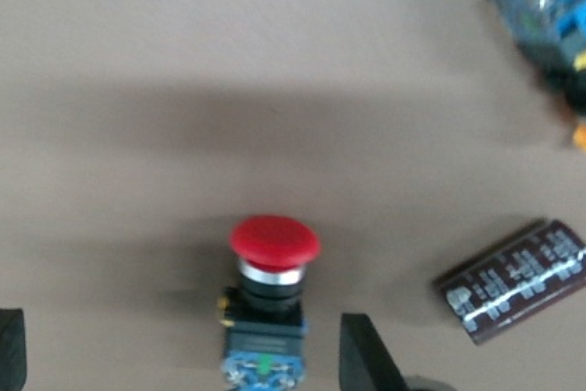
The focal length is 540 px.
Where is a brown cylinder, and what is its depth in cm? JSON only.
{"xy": [519, 280], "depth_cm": 22.8}
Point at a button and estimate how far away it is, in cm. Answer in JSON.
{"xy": [272, 302], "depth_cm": 22.8}
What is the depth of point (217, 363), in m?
0.27
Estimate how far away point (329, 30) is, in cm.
23.6
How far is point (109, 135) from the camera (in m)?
0.25
